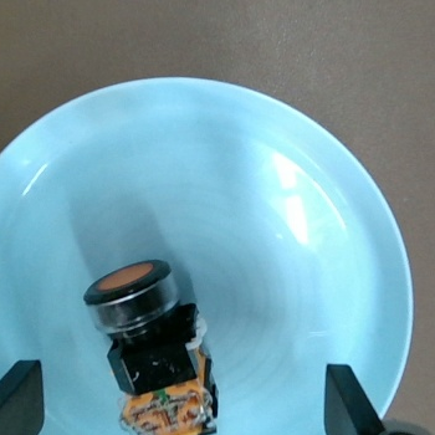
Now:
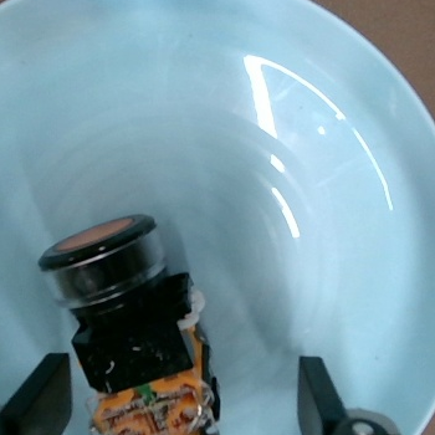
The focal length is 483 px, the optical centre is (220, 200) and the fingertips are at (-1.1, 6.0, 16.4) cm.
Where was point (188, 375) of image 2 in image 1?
[193, 383]
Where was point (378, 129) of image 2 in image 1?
[343, 196]
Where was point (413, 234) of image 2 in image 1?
[370, 274]
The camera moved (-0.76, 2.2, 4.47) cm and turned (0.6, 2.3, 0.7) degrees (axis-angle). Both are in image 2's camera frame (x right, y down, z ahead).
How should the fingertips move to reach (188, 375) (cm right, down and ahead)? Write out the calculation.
Match in image 1: (193, 383)
Lens distortion: small
With the camera's turn undone = (193, 383) rotated by (-0.6, -2.3, -0.7) degrees = (176, 390)
Parallax in y = 390 − 375 = 15 px
Pixels from centre = 390 − 200 = 190 px
Depth = (focal length × move down − pixels from centre × move ahead) ÷ parallax = (483 × 2.2 − 190 × 4.47) ÷ 15 = (1062.6 − 849.3) ÷ 15 = 213.3 ÷ 15 = 14.2 cm
Right of the camera = (x − centre x) × depth ÷ focal length = (188 − 220) × 14.2 ÷ 483 = -0.9 cm
Down from the camera = (y − centre y) × depth ÷ focal length = (375 − 200) × 14.2 ÷ 483 = 5.1 cm
From the fingertips = (right, down, depth) − fingertips = (-0.9, 5.1, 14.2) − (-1.1, 6.0, 16.4) = (0.2, -0.9, -2.2) cm
If I closed now, would that point be between the fingertips? maybe
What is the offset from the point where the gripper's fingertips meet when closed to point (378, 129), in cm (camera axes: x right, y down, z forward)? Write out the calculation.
Match in image 1: (343, 196)
Lens distortion: small
With the camera's turn undone = (343, 196) rotated by (-0.6, -2.3, -0.7) degrees = (323, 200)
Parallax in y = 200 − 129 = 71 px
Pixels from centre = 200 − 200 = 0 px
Depth = (focal length × move down − pixels from centre × move ahead) ÷ parallax = (483 × 2.2 − 0 × 4.47) ÷ 71 = (1062.6 − 0) ÷ 71 = 1062.6 ÷ 71 = 15.0 cm
Right of the camera = (x − centre x) × depth ÷ focal length = (378 − 220) × 15.0 ÷ 483 = 4.9 cm
Down from the camera = (y − centre y) × depth ÷ focal length = (129 − 200) × 15.0 ÷ 483 = -2.2 cm
From the fingertips = (right, down, depth) − fingertips = (4.9, -2.2, 15.0) − (-1.1, 6.0, 16.4) = (6.0, -8.2, -1.4) cm
If I closed now, would that point be between the fingertips? no
